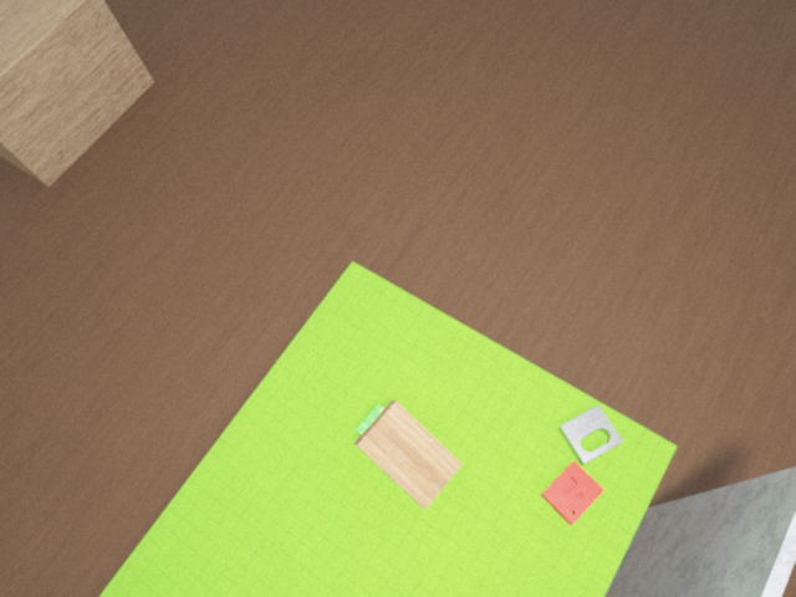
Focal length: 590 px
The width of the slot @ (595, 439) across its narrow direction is 2.8 centimeters.
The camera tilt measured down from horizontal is 66 deg.
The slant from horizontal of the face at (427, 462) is 25 deg.
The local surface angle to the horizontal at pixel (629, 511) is 0 deg.
